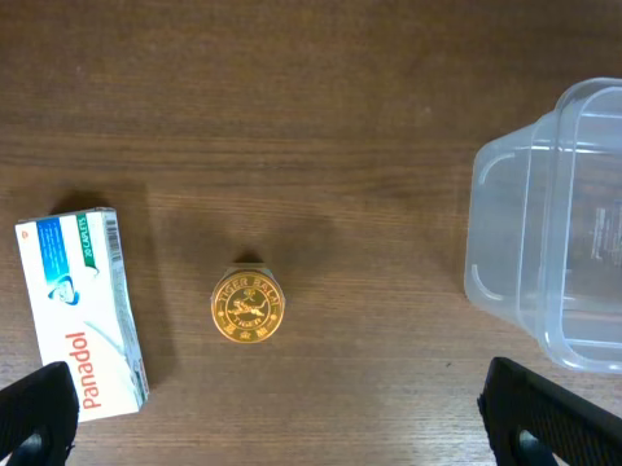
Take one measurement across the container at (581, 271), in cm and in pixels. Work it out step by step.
Actual size: about 12.9 cm
Edges: (581, 83), (581, 369)
Size in the image = 369 - 83 = 286 px
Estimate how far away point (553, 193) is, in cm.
19.2
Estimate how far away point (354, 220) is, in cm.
28.0
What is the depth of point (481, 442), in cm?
29.0
